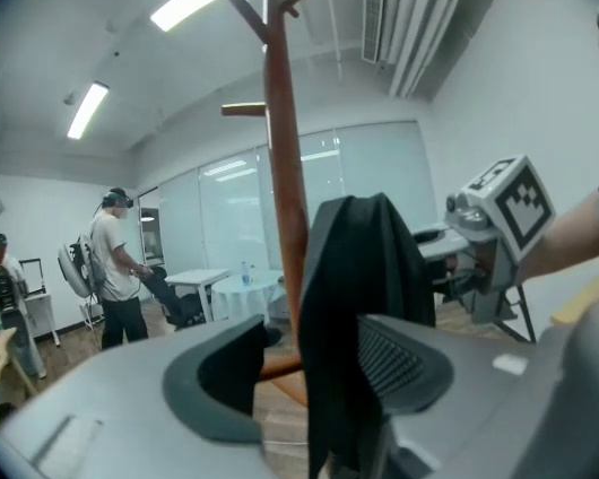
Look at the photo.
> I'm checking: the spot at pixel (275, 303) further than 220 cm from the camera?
No
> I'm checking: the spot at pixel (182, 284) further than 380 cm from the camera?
No
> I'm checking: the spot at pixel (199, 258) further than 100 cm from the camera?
Yes
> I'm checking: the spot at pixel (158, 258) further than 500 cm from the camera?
No
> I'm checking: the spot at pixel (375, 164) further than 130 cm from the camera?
Yes
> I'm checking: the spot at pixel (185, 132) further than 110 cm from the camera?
Yes
